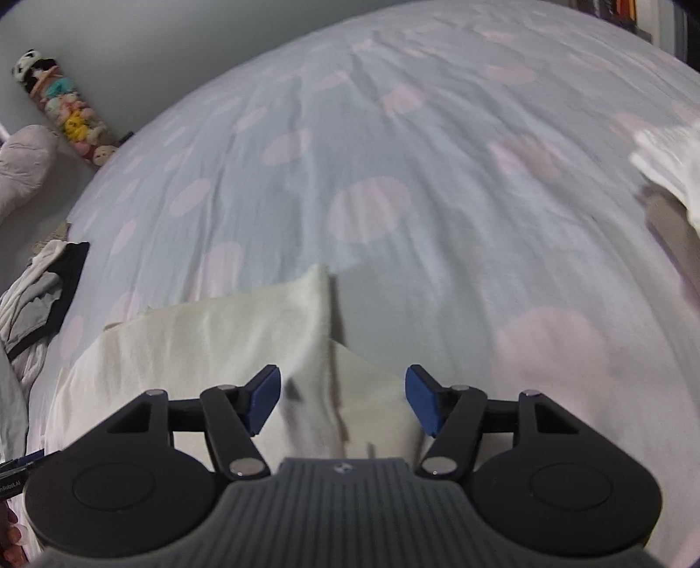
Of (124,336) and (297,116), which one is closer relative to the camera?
(124,336)

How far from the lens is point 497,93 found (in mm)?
284

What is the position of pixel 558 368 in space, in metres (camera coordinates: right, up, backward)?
(0.111, -0.039, -0.140)

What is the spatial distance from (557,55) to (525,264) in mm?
407

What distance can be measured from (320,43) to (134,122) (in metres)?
1.70

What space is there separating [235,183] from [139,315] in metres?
0.20

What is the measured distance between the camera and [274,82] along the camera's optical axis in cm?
57.1

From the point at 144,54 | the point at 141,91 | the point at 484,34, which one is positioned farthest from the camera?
the point at 141,91

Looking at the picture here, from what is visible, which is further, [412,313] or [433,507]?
[412,313]

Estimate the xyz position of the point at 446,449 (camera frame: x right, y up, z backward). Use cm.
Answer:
(2.2, -3.4, -6.3)

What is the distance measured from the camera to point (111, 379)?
0.792ft

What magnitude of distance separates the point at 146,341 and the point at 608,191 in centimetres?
38.9

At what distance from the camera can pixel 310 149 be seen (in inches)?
13.35

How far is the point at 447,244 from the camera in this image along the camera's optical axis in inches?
8.12

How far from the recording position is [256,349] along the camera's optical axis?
0.20m

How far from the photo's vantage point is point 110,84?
134.3 centimetres

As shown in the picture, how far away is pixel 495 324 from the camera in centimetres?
16.7

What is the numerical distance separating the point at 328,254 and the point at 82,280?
473 mm

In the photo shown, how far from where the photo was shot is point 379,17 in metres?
0.71

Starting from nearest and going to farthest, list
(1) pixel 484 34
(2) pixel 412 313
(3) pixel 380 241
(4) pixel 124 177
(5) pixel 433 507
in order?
(5) pixel 433 507 < (2) pixel 412 313 < (3) pixel 380 241 < (1) pixel 484 34 < (4) pixel 124 177

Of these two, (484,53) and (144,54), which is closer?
(484,53)

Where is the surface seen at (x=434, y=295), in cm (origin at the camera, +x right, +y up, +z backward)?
(5.4, -0.1, -19.1)

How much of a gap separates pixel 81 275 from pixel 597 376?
674 millimetres
